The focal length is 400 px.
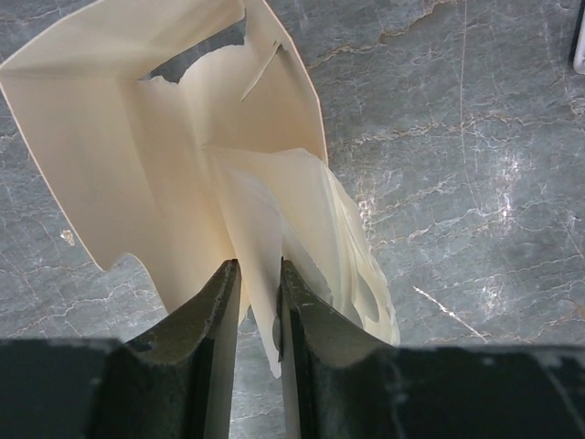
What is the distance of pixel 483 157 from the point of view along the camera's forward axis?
9.00 inches

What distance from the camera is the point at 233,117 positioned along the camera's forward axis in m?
0.196

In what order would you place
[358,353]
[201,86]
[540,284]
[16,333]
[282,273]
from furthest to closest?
[540,284] > [16,333] > [201,86] > [282,273] > [358,353]

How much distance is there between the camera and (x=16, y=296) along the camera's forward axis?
0.210 metres

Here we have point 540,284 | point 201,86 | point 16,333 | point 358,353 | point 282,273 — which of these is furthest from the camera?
point 540,284

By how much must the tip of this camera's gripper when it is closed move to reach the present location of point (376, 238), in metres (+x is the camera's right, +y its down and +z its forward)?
(0.061, -0.008, 0.084)

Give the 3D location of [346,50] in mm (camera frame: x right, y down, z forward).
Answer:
(27, -85, 202)

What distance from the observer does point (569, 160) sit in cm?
23.7

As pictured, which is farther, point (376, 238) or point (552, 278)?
point (552, 278)

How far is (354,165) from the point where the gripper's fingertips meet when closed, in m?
0.097

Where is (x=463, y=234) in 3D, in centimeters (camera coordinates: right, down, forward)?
(10.0, 0.9, 24.0)

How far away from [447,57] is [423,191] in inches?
2.80

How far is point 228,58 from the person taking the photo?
0.191m

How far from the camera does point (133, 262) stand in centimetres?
21.6

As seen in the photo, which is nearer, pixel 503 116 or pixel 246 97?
pixel 246 97

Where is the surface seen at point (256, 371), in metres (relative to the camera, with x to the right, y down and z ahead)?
(-0.023, 0.095, 0.245)

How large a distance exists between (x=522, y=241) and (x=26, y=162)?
0.283 m

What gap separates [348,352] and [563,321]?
260 mm

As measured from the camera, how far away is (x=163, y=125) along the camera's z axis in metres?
0.173

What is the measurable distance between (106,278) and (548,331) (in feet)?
0.917

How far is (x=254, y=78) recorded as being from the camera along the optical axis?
19.3 cm

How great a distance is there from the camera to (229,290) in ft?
0.366

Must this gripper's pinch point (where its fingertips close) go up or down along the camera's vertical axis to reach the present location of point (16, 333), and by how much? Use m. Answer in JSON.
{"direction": "down", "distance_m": 0.047}

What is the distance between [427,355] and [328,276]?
87 mm

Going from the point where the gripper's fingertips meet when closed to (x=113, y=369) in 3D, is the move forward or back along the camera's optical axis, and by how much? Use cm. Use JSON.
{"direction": "back", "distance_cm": 11.7}

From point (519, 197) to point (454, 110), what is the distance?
6.7 centimetres

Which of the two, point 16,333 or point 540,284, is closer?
point 16,333
